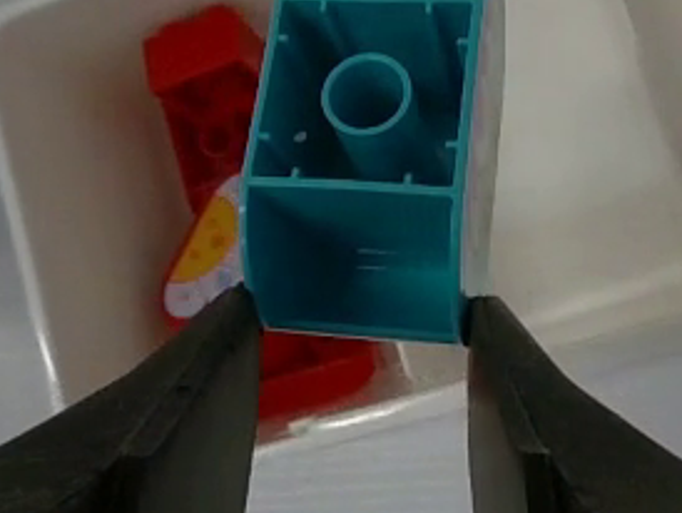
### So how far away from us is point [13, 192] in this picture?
Point [13, 192] has a depth from the camera of 0.279 m.

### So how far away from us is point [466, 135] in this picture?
Point [466, 135] has a depth from the camera of 0.130 m.

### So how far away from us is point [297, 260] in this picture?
Point [297, 260] has a depth from the camera of 0.147 m.

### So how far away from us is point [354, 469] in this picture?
Point [354, 469] has a depth from the camera of 0.345 m.

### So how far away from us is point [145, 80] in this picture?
Point [145, 80] has a depth from the camera of 0.342 m.

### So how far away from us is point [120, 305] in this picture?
Point [120, 305] has a depth from the camera of 0.309 m.

